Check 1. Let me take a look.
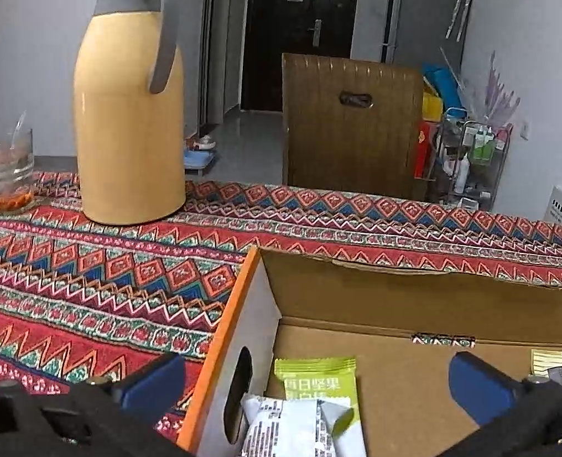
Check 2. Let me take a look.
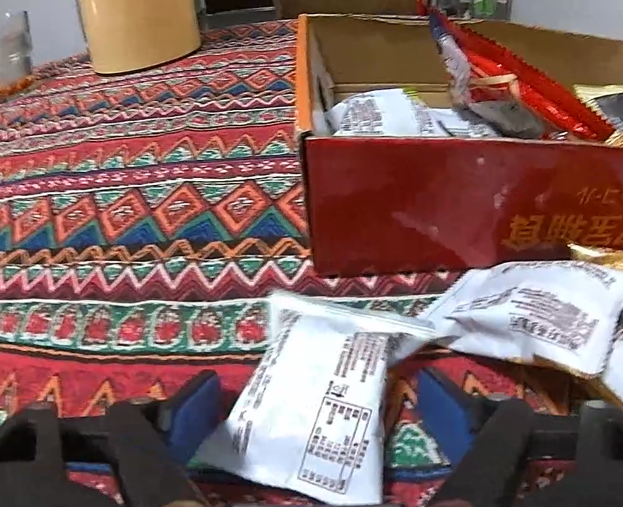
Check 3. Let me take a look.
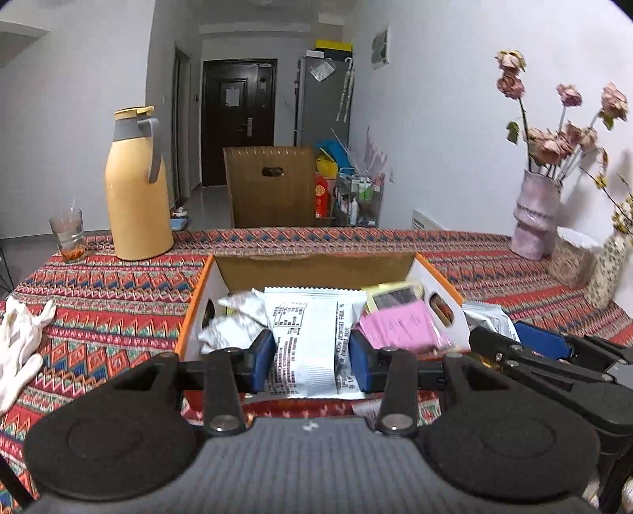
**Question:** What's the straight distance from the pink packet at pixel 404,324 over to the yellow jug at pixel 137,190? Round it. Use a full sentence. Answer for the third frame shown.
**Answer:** A straight line from the pink packet at pixel 404,324 to the yellow jug at pixel 137,190 would be 52 centimeters long.

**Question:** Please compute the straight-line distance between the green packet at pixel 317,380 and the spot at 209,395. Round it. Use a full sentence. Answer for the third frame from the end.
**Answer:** The estimated distance from the spot at 209,395 to the green packet at pixel 317,380 is 9 centimeters.

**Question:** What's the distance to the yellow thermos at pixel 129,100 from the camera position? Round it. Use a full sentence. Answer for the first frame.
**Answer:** From where the picture was taken, the yellow thermos at pixel 129,100 is about 42 centimeters away.

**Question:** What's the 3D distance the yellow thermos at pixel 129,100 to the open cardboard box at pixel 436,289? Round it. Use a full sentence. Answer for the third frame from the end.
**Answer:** The vector from the yellow thermos at pixel 129,100 to the open cardboard box at pixel 436,289 has a length of 36 centimeters.

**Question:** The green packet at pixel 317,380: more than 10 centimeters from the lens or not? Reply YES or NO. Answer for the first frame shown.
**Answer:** YES.

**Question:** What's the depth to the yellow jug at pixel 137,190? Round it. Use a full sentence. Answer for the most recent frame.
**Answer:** The yellow jug at pixel 137,190 is at a depth of 49 centimeters.

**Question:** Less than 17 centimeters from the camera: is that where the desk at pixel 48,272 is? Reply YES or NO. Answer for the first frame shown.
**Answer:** NO.

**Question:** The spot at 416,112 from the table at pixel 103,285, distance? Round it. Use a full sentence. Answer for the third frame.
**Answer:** From the spot at 416,112 to the table at pixel 103,285 it is 175 centimeters.

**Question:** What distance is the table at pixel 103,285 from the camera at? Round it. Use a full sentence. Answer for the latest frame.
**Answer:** The table at pixel 103,285 appears at a camera distance of 44 centimeters.

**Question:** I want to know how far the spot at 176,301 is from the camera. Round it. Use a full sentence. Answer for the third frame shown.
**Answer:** The distance between the lens and the spot at 176,301 is 43 centimeters.

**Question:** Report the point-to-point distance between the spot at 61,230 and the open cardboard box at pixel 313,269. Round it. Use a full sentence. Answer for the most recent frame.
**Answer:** As the crow flies, the spot at 61,230 to the open cardboard box at pixel 313,269 is 55 centimeters.

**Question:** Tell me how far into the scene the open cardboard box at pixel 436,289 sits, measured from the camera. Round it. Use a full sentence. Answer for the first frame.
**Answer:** Relative to the camera, the open cardboard box at pixel 436,289 sits at a depth of 30 centimeters.

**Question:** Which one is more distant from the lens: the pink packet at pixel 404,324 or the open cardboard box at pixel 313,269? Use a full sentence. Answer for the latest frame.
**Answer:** When the pink packet at pixel 404,324 and the open cardboard box at pixel 313,269 are compared by camera distance, the farther is the open cardboard box.

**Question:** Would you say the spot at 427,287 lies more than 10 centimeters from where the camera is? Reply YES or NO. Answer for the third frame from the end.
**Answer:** YES.

